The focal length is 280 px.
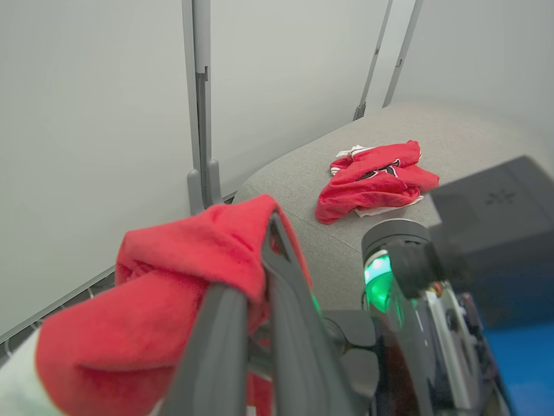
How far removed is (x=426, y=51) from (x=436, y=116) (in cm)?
53.3

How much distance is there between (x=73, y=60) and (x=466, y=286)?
23.05 inches

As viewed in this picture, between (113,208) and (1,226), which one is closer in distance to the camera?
(1,226)

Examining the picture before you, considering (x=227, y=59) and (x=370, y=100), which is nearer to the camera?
(x=227, y=59)

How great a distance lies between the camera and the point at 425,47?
4.084ft

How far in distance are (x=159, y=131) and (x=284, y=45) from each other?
19.08 inches

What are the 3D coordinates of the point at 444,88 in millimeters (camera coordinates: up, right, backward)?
(534, 749, -1258)

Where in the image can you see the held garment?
(173, 289)

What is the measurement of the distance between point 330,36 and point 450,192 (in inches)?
44.59

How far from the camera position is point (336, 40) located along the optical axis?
3.460 feet

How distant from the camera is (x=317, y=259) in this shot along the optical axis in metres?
0.48

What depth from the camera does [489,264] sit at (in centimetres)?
6.4

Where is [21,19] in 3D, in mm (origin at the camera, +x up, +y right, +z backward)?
(268, -363, -354)

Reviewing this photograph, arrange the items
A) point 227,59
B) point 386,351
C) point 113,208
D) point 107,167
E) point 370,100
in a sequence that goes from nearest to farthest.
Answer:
point 386,351 → point 107,167 → point 113,208 → point 227,59 → point 370,100

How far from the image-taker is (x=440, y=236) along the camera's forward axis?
76mm

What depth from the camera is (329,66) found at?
110.5 cm

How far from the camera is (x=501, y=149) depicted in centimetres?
76.1

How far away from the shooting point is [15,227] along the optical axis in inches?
18.31
